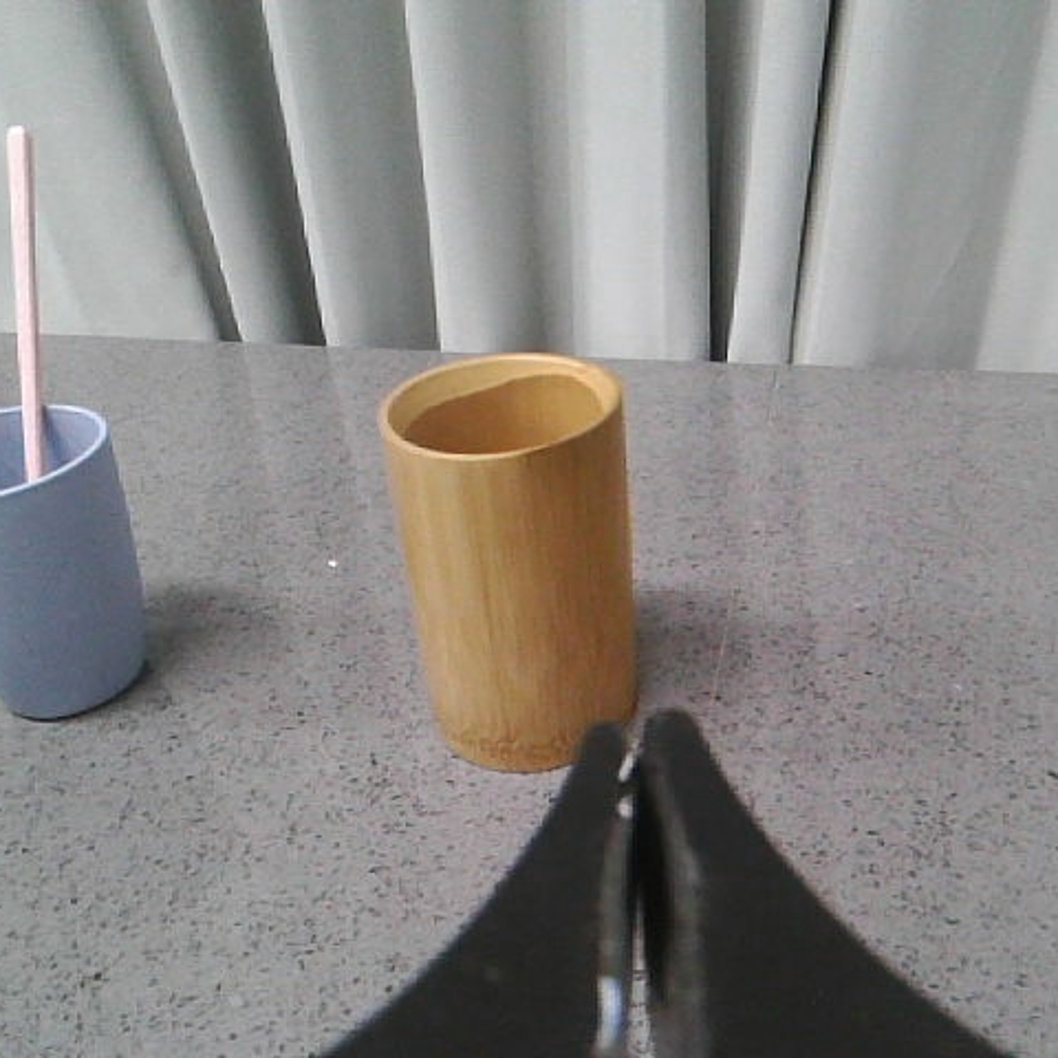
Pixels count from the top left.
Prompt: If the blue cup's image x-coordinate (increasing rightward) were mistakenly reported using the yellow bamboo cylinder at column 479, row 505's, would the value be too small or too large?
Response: too large

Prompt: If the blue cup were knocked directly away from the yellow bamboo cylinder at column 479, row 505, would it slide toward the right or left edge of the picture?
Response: left

